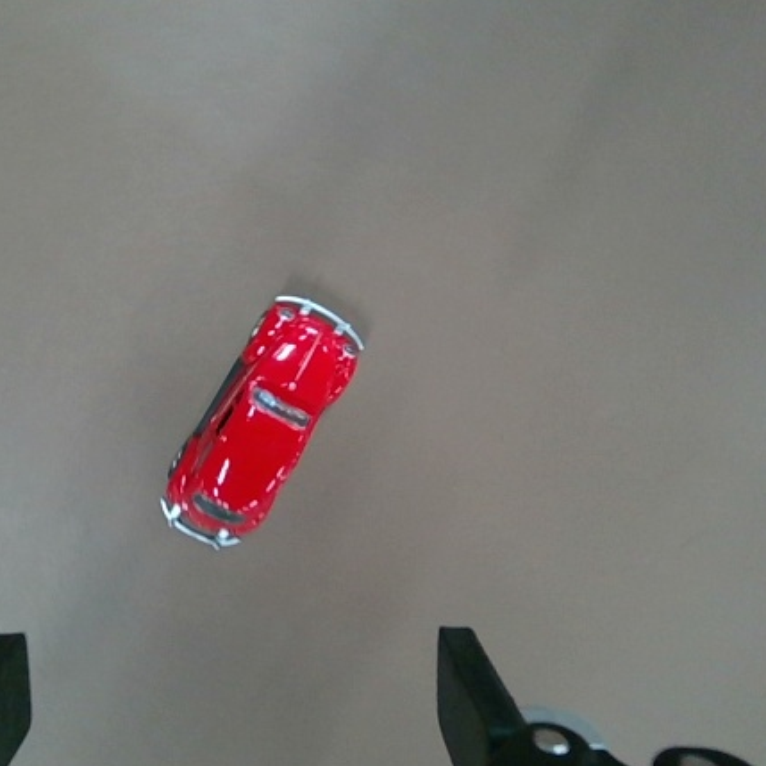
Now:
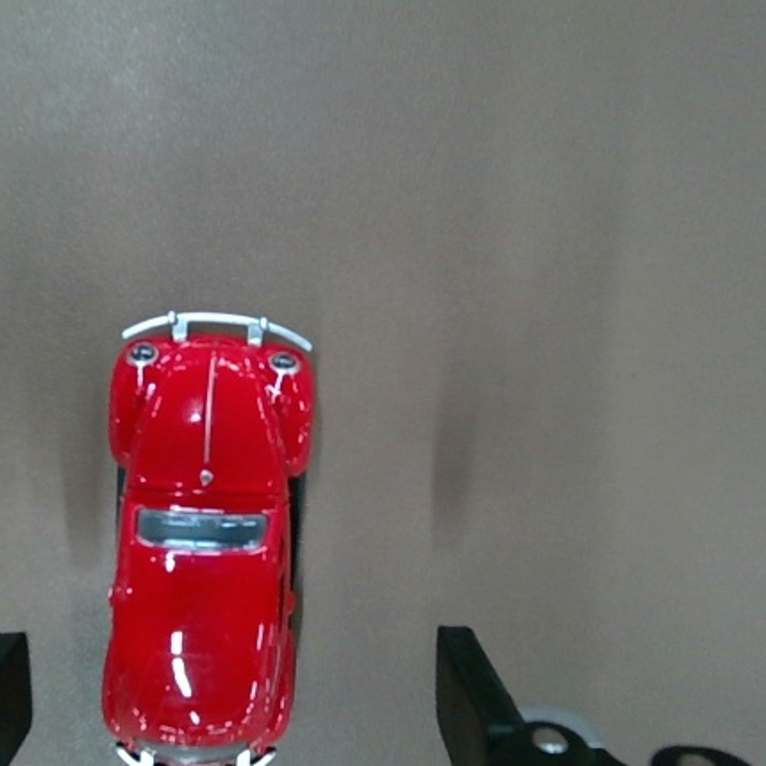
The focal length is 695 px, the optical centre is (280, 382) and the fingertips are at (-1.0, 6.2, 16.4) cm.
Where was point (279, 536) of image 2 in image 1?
[309, 429]
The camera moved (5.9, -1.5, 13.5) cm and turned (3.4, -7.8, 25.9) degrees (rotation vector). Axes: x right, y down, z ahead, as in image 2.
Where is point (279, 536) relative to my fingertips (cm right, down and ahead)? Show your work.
Same point in image 1: (309, 429)
Lens distortion: small
With the camera's turn undone = (309, 429) rotated by (-3.4, 7.8, -25.9) degrees = (430, 431)
Shift in x = 430 − 279 = 151 px
Pixels from centre = 430 − 280 = 150 px
Depth = (focal length × move right − pixels from centre × move ahead) / shift = (695 × 5.9 − 150 × 13.5) / 151 = (4100.5 − 2025) / 151 = 2075.5 / 151 = 13.7 cm
Right of the camera = (x − centre x) × depth / focal length = (279 − 280) × 13.7 / 695 = 0.0 cm
Down from the camera = (y − centre y) × depth / focal length = (536 − 382) × 13.7 / 695 = 3.0 cm
Offset = (right, down, depth) − fingertips = (0.0, 3.0, 13.7) − (-1.0, 6.2, 16.4) = (1.0, -3.2, -2.7) cm
Would the fingertips close on that exact spot? no
